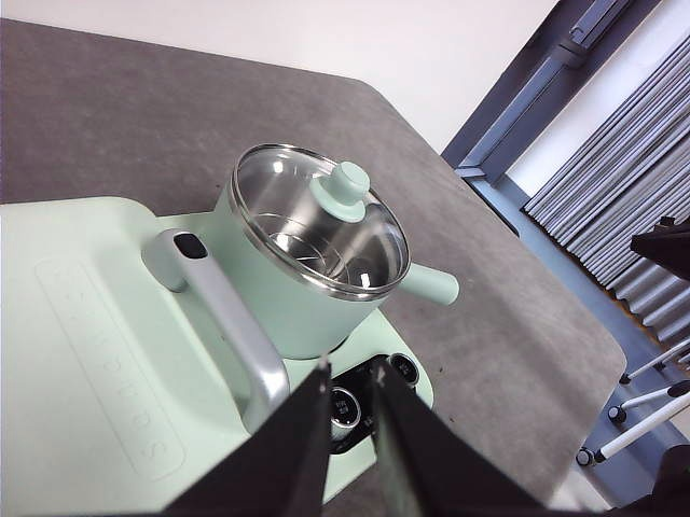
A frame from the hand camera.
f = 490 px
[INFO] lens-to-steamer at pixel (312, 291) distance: 33.1 cm
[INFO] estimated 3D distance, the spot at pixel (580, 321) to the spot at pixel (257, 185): 69.2 cm
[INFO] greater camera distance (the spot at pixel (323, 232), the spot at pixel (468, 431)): the spot at pixel (468, 431)
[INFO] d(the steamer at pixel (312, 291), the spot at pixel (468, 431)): 29.0 cm
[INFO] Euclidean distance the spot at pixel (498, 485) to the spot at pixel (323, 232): 32.4 cm
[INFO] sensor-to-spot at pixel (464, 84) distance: 138.4 cm
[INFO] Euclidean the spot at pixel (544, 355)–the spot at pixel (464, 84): 92.2 cm
